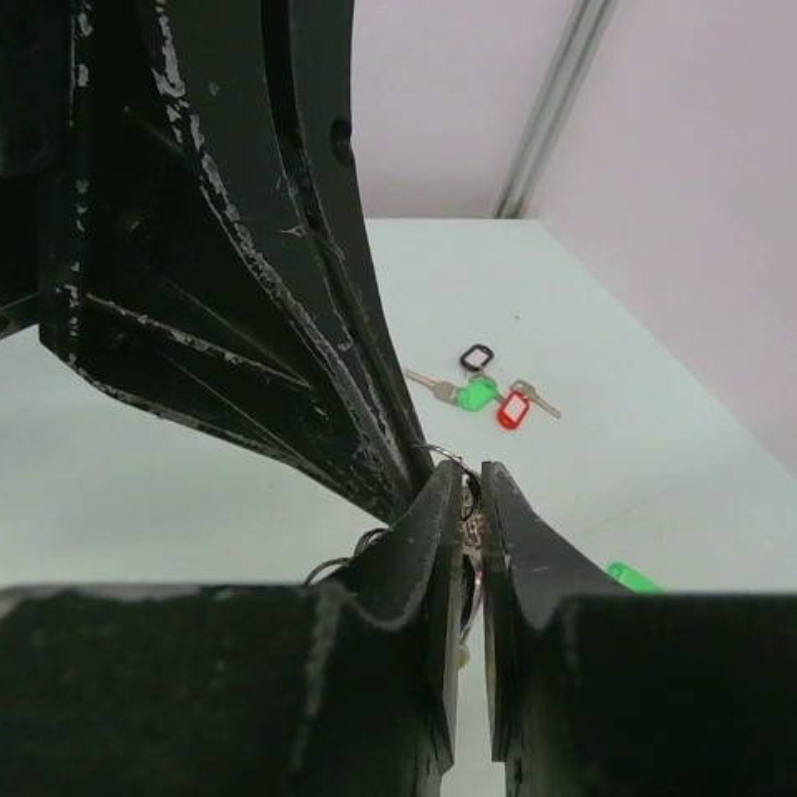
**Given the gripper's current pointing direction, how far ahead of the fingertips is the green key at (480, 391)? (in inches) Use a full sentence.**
The along-axis distance from the fingertips to the green key at (480, 391) works out to 11.1 in.

